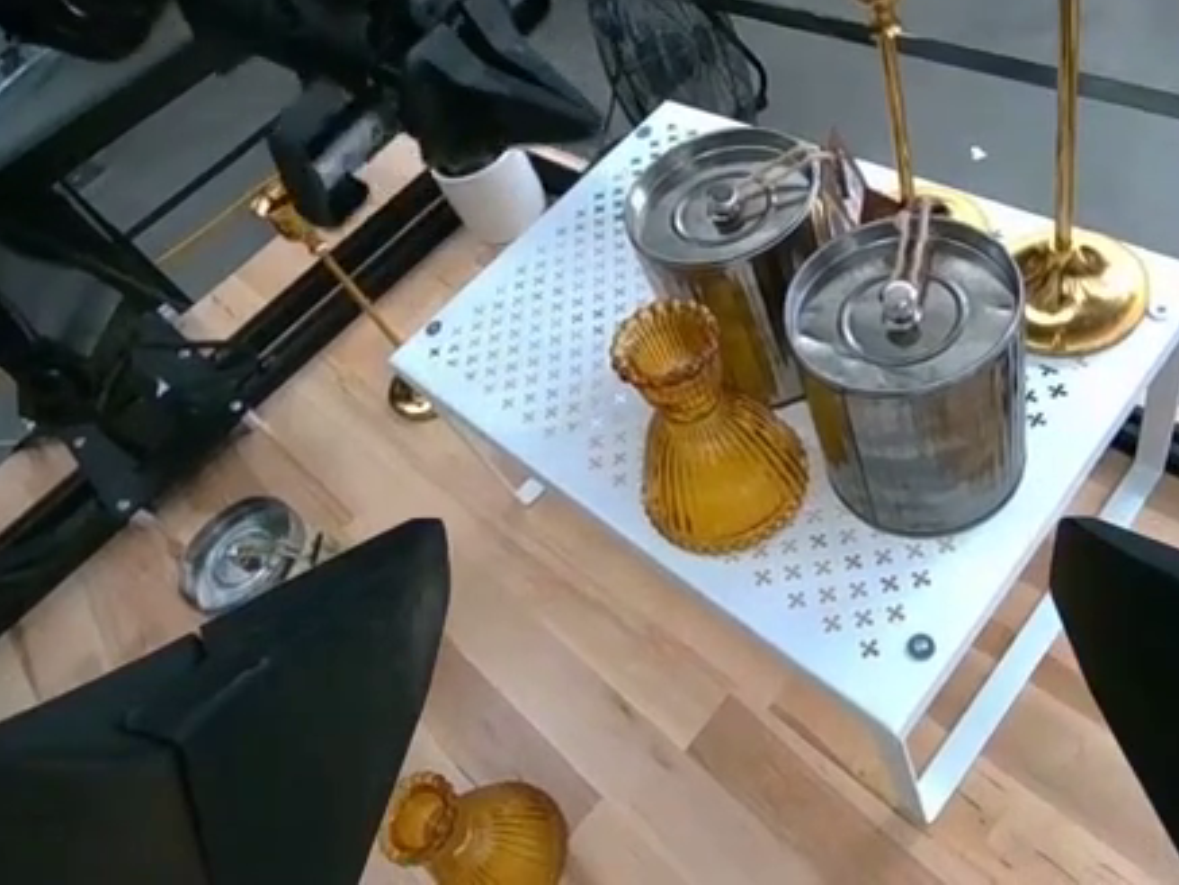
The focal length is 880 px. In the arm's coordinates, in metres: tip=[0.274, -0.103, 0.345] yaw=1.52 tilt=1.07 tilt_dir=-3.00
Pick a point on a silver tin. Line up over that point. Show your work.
Silver tin: pixel (913, 395)
Where the gripper would land: below the picture
Error right in the picture ≈ 0.019 m
Error up in the picture ≈ 0.111 m
Picture right, in the arm's axes = (cos(yaw), sin(yaw)) = (cos(1.52), sin(1.52)) = (0.051, 0.999)
Picture up, in the arm's axes = (-sin(yaw), cos(yaw)) = (-0.999, 0.051)
Move = error right * picture right + error up * picture up = 0.019 * (0.051, 0.999) + 0.111 * (-0.999, 0.051) = (-0.110, 0.025) m
New position = tip + move = (0.274, -0.103) + (-0.110, 0.025) = (0.164, -0.078) m
Length of the move = sqrt((-0.110)^2 + 0.025^2) = 0.113 m
Lined up before the move (within 0.02 m)? 0.113 >= 0.02, so no
